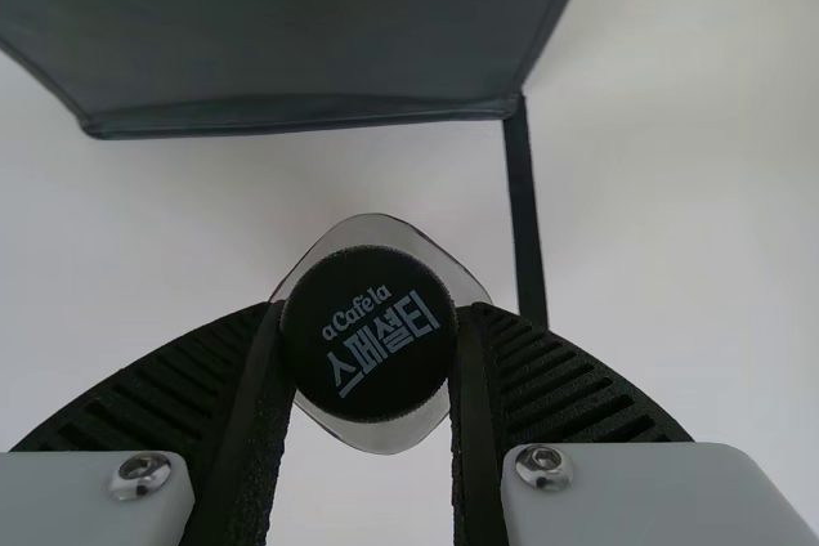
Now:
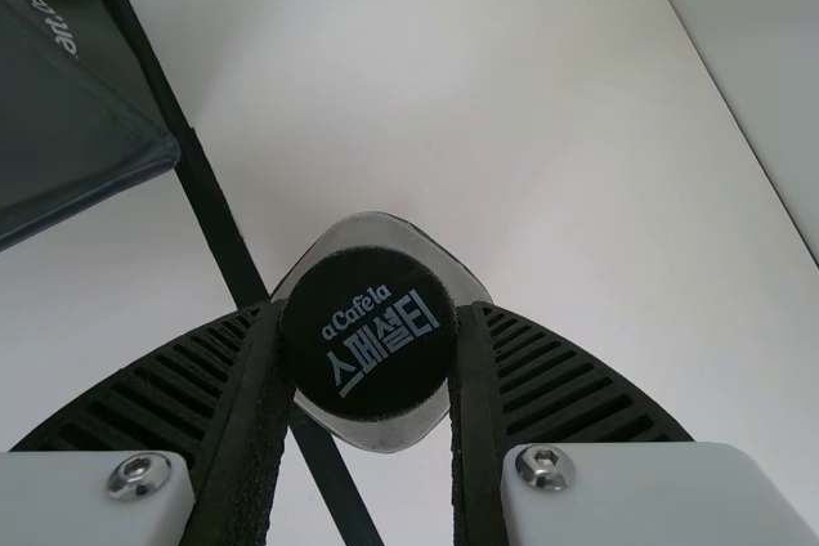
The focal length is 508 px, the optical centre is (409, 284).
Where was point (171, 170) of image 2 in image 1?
[499, 121]
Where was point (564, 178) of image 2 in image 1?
[796, 249]
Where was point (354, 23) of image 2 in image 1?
[671, 70]
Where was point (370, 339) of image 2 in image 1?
moved
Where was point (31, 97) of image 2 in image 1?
[510, 28]
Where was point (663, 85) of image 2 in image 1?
out of view
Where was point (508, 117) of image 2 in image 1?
[766, 186]
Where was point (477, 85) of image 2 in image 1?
[749, 152]
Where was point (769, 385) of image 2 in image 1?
out of view
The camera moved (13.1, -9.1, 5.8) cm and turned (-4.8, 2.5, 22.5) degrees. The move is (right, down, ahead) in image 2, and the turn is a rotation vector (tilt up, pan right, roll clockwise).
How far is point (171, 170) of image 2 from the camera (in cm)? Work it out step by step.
In image 1: (499, 121)
Lens distortion: small
Without the rotation = (499, 121) rotated by (4.8, -2.5, -22.5) degrees = (400, 56)
Parallax in x = 400 − 171 = 229 px
Pixels from centre = 400 − 409 = -9 px
Depth = (focal length × move right − pixels from centre × move ahead) / parallax = (508 × 13.1 − (-9) × 5.8) / 229 = (6654.8 − (-52.2)) / 229 = 6707 / 229 = 29.3 cm
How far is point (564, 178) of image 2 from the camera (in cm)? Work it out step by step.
In image 1: (796, 249)
Lens distortion: small
Without the rotation = (796, 249) rotated by (4.8, -2.5, -22.5) degrees = (720, 68)
Parallax in x = 720 − 564 = 156 px
Pixels from centre = 720 − 409 = 311 px
Depth = (focal length × move right − pixels from centre × move ahead) / parallax = (508 × 13.1 − 311 × 5.8) / 156 = (6654.8 − 1803.8) / 156 = 4851 / 156 = 31.1 cm
